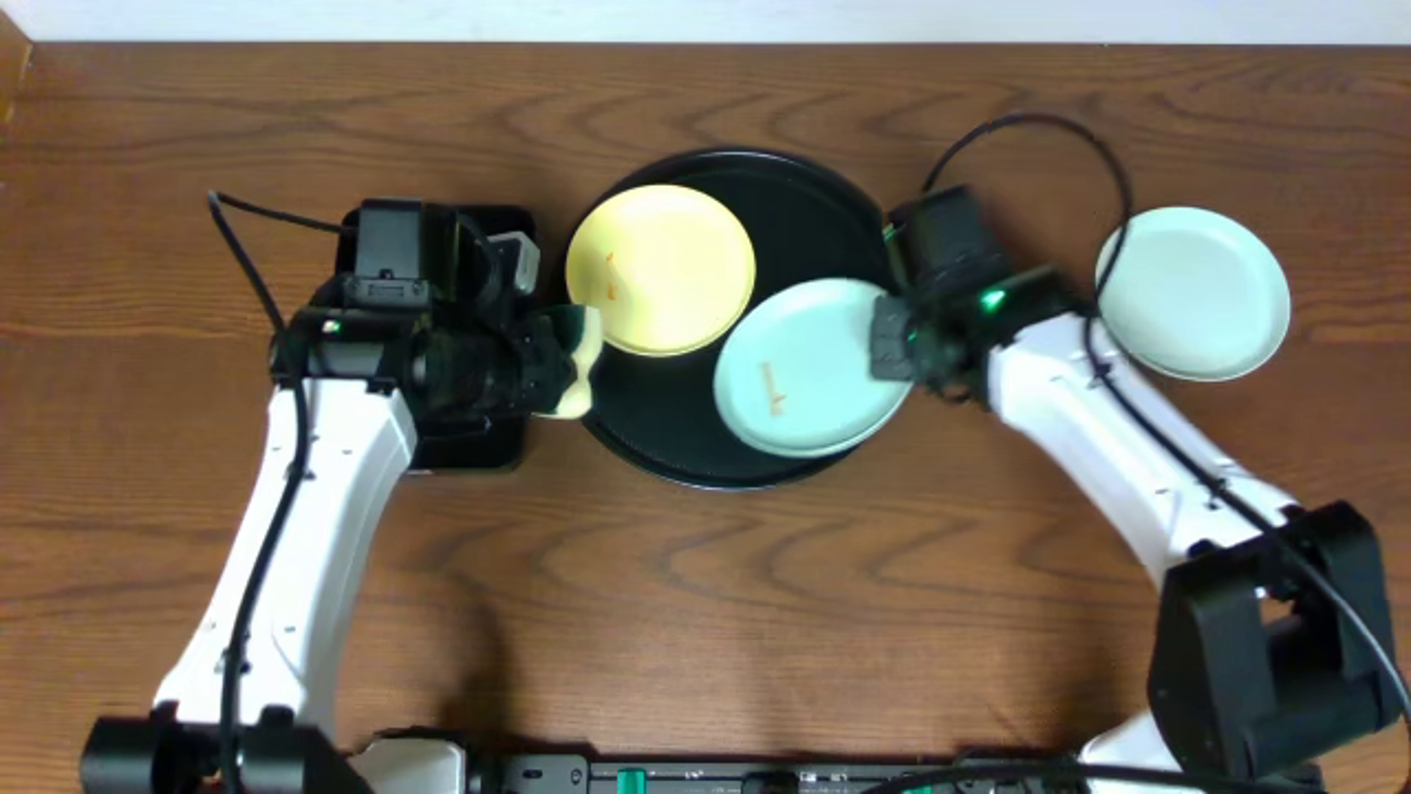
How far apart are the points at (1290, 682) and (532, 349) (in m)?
0.48
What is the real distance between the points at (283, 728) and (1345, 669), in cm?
46.3
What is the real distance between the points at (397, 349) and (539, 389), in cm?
17.0
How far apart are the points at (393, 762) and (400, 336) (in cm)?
26.2
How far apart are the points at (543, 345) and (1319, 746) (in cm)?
49.4
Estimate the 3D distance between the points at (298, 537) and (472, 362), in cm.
21.5
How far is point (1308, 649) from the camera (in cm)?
46.5
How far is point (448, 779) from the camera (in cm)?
66.0
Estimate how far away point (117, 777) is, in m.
0.40
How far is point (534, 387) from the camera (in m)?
0.69
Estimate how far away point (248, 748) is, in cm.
39.5
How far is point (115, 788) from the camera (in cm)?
39.7
